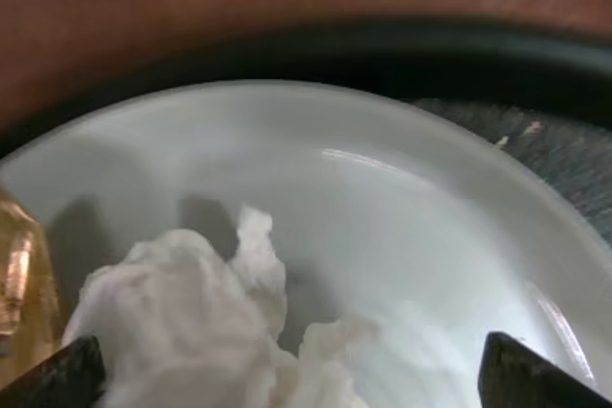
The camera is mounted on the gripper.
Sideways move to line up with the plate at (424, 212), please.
3.5 centimeters right
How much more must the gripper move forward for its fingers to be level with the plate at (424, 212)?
4.8 centimeters
